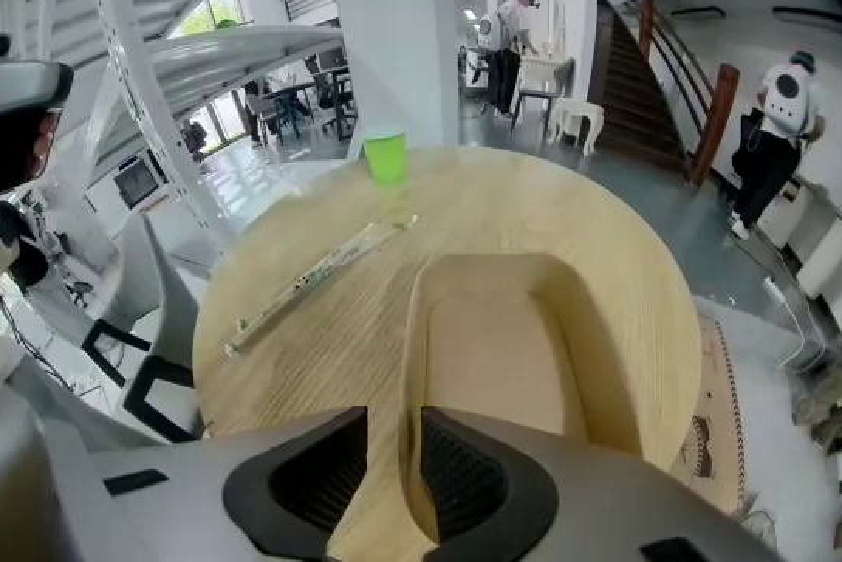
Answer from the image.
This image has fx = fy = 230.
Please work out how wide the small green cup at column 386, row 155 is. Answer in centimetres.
6
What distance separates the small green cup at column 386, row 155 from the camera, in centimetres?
32
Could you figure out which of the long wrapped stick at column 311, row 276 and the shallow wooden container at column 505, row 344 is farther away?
long wrapped stick
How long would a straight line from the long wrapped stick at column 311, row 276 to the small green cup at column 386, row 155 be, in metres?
0.22
